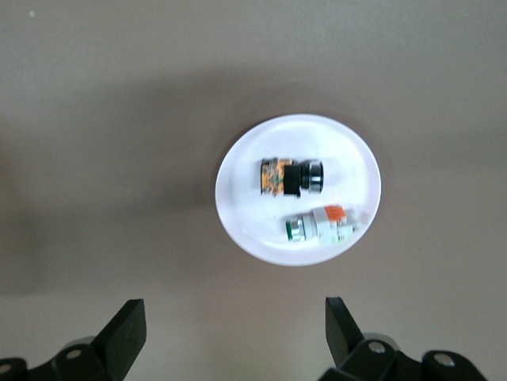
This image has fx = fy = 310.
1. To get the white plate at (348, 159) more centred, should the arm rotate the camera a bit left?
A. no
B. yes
A
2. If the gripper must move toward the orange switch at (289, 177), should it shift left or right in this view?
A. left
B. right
B
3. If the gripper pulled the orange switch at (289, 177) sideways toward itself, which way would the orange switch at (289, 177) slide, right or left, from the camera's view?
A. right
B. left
B
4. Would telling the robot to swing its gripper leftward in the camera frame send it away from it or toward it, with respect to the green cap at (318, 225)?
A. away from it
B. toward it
A
